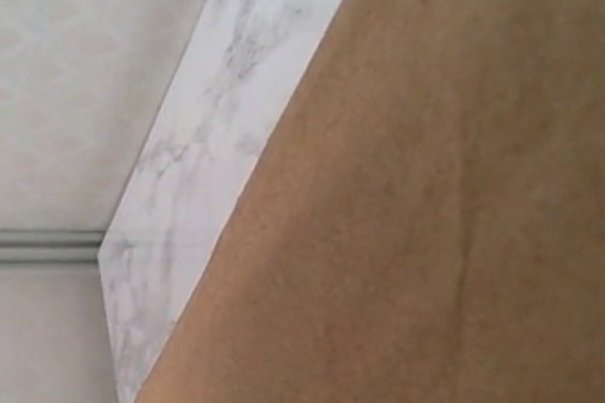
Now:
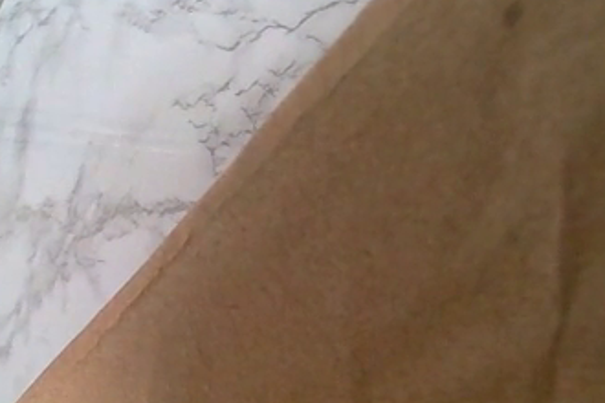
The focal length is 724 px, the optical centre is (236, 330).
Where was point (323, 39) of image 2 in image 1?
hidden
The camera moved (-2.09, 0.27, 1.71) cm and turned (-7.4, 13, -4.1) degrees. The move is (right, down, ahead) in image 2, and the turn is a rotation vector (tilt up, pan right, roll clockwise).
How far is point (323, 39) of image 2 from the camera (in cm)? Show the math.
Match in image 1: hidden, so can't triangulate
Estimated depth ≈ 26.8 cm
